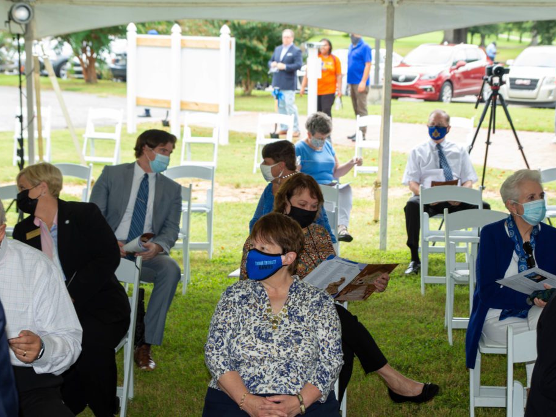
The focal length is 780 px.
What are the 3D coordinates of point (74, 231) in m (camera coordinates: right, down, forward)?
(-1.11, 0.12, 4.28)

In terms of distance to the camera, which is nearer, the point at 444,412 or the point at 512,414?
the point at 512,414

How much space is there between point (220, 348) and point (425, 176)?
4.62m

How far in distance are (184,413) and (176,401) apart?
0.16 meters

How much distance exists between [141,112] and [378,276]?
52.6 feet

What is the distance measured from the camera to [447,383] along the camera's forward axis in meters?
4.86

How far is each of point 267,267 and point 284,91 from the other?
11.7m

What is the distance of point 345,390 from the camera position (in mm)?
4198

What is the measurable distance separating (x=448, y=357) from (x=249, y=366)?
236 centimetres

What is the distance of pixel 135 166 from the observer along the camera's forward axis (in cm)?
567

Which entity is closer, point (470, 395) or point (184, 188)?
point (470, 395)

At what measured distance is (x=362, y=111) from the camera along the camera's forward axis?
14.8 metres

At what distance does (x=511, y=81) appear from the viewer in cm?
1941

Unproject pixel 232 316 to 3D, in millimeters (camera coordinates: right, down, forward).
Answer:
(-197, 465, 3367)

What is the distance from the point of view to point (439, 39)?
4480 centimetres

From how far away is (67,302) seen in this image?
3281mm

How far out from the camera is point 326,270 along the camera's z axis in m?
3.96

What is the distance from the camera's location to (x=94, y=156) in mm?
12162

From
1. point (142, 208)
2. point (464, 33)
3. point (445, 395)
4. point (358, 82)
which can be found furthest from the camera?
point (464, 33)

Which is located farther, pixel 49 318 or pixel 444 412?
pixel 444 412

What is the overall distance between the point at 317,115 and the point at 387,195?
110 cm

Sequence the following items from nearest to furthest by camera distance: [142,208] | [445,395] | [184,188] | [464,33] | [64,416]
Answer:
[64,416], [445,395], [142,208], [184,188], [464,33]

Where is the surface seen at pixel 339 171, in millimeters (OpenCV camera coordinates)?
(626, -372, 7933)
